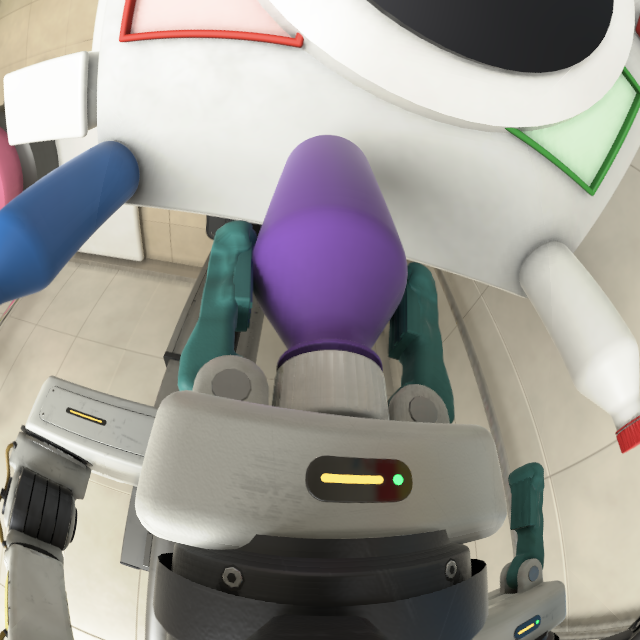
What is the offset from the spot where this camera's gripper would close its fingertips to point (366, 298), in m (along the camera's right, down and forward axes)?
(0.010, 0.018, -0.037)

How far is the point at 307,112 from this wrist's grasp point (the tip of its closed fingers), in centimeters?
19.8

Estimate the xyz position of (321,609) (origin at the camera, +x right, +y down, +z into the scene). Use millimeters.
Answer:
(0, 33, 22)

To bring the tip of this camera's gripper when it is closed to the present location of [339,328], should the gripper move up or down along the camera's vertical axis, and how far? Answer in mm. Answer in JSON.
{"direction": "down", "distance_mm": 26}

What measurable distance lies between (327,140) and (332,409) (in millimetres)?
157

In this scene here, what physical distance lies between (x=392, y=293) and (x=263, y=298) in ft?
0.139

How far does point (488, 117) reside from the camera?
0.201 m

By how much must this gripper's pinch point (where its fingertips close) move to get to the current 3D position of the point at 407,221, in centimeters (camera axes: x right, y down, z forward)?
(9.6, -8.7, 19.0)

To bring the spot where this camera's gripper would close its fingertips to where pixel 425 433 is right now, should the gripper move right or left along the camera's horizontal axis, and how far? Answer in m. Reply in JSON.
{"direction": "right", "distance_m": 0.018}

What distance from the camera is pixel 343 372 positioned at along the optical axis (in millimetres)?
65

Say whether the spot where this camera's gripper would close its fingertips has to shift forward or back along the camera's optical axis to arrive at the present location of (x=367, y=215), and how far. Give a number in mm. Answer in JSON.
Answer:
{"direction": "back", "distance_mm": 31}

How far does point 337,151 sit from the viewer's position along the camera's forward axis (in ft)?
0.448

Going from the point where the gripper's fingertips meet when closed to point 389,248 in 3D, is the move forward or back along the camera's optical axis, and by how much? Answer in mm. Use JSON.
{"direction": "back", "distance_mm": 30}

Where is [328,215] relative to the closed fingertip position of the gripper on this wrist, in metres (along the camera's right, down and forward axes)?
(0.000, -0.008, -0.034)

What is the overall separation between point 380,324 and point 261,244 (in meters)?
0.047

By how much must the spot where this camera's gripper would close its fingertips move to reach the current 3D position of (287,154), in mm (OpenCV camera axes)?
(-35, -138, 136)

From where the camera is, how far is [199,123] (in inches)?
8.92

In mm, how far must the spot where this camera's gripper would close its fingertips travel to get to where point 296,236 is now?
36

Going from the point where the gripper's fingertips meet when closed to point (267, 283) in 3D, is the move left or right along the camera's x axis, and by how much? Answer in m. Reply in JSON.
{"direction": "left", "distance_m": 0.020}

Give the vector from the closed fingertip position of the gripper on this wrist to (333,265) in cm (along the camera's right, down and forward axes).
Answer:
(0.1, 0.9, -3.8)
